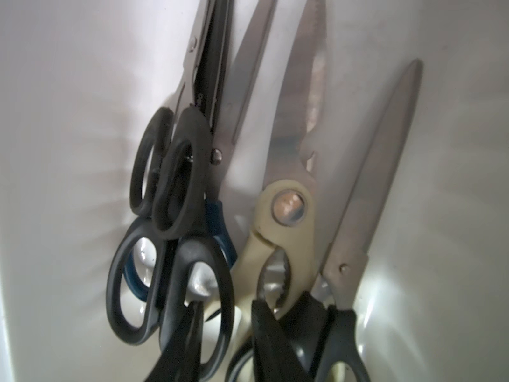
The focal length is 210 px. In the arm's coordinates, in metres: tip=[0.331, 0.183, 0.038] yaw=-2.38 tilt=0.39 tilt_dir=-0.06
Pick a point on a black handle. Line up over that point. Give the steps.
Black handle: at (173, 285)
Where the gripper would land: (225, 310)
Error right in the picture ≈ -0.026 m
Error up in the picture ≈ 0.006 m
Picture right, in the arm's axes = (cos(yaw), sin(yaw)) = (cos(-2.38), sin(-2.38)) = (-0.724, -0.690)
Picture up, in the arm's axes = (-sin(yaw), cos(yaw)) = (0.690, -0.724)
Move = error right × picture right + error up × picture up = -0.026 × (-0.724, -0.690) + 0.006 × (0.690, -0.724) = (0.023, 0.014) m
New position = tip + move = (0.331, 0.183) + (0.023, 0.014) = (0.354, 0.197) m
Length of the move = √(0.023² + 0.014²) = 0.027 m
Lined up to begin with (within 0.02 m)? 0.027 ≥ 0.02, so no
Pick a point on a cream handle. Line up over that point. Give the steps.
Cream handle: at (299, 245)
Where the gripper would land: (225, 310)
Error right in the picture ≈ 0.030 m
Error up in the picture ≈ 0.028 m
Picture right, in the arm's axes = (cos(yaw), sin(yaw)) = (cos(-2.38), sin(-2.38)) = (-0.724, -0.690)
Picture up, in the arm's axes = (-sin(yaw), cos(yaw)) = (0.690, -0.724)
Move = error right × picture right + error up × picture up = 0.030 × (-0.724, -0.690) + 0.028 × (0.690, -0.724) = (-0.002, -0.041) m
New position = tip + move = (0.331, 0.183) + (-0.002, -0.041) = (0.329, 0.142) m
Length of the move = √((-0.002)² + (-0.041)²) = 0.041 m
Lined up to begin with (within 0.02 m)? 0.041 ≥ 0.02, so no
